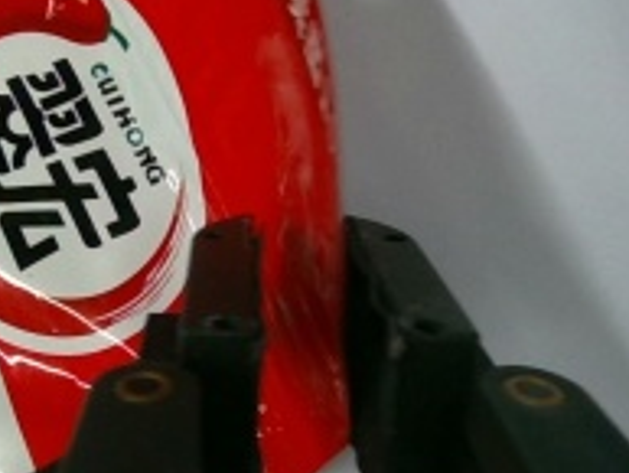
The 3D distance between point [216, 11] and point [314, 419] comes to 6.7 cm.
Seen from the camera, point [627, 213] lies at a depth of 11.0 cm.
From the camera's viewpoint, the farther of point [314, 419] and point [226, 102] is point [226, 102].
